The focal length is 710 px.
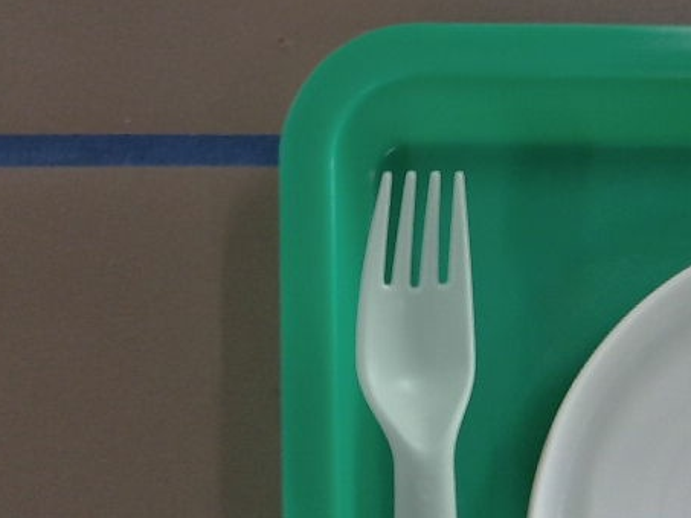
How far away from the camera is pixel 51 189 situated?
0.215m

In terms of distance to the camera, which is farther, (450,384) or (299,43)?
(299,43)

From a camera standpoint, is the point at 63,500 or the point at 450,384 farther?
the point at 63,500

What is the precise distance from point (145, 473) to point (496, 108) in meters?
0.143

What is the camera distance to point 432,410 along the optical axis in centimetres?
14.7

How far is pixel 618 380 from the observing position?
192 mm

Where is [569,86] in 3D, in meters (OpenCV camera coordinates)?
(0.058, -0.045, 0.182)

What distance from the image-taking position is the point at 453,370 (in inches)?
6.02

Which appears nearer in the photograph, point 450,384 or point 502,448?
point 450,384

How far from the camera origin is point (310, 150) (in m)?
0.179

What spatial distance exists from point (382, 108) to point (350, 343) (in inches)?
2.45

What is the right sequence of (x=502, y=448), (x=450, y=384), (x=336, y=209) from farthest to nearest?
(x=502, y=448) → (x=336, y=209) → (x=450, y=384)

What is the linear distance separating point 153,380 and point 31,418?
0.037 m

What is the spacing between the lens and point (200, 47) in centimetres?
21.8

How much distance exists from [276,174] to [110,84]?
0.188 ft

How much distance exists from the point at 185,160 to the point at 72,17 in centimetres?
5.6

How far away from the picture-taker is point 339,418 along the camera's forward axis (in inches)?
6.83

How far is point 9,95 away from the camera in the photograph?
0.716 ft

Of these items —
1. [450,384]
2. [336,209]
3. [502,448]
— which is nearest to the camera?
[450,384]

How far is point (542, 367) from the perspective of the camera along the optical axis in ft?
0.665

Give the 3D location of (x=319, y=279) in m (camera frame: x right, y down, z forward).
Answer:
(-0.006, 0.005, 0.175)

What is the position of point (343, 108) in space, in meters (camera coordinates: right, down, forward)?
(0.000, -0.038, 0.180)

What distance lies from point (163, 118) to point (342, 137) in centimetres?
6.5
